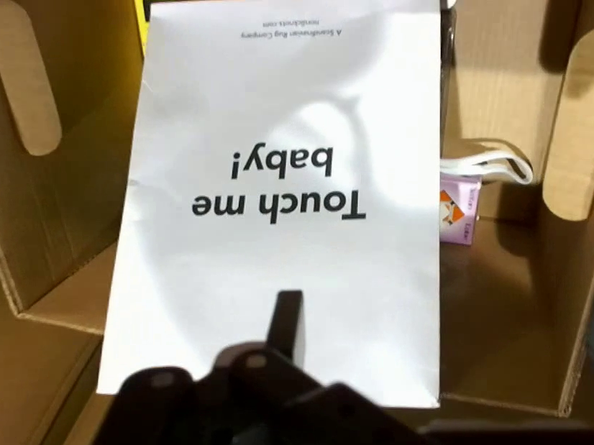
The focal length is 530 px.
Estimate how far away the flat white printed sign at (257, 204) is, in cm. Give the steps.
Physical size ≈ 23.2 cm
Opposite edges: (124, 204), (438, 204)
Size in the image = 438 − 124 = 314 px
Distance from the camera = focal length × physical size / size in the image = 530 × 23.2 / 314 = 39.2 cm
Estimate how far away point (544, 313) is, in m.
0.41
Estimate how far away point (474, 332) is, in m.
0.40
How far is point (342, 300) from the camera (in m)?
0.35
